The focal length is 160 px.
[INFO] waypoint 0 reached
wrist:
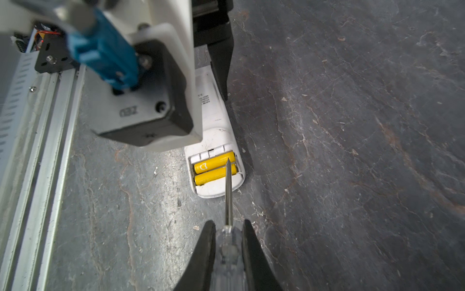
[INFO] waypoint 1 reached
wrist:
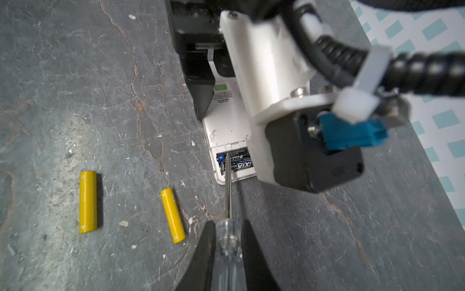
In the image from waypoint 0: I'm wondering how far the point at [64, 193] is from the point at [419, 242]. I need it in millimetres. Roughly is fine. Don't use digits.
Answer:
three hundred sixty-three millimetres
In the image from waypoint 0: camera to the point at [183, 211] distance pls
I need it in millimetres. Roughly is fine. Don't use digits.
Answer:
one hundred seventy millimetres
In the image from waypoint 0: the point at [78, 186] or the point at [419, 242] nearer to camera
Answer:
the point at [419, 242]
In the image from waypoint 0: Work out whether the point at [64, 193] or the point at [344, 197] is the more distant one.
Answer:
the point at [64, 193]
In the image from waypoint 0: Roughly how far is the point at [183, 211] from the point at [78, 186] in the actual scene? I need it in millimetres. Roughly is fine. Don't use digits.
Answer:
one hundred thirty-five millimetres
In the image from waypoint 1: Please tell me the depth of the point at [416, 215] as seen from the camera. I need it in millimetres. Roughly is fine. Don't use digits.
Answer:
two hundred sixty-six millimetres
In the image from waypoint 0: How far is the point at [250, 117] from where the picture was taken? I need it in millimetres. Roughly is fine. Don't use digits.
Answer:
one hundred ninety-four millimetres
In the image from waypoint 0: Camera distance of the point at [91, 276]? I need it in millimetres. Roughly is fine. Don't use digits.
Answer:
one hundred sixty-two millimetres
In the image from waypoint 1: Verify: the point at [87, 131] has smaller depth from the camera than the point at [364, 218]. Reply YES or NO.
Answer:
YES
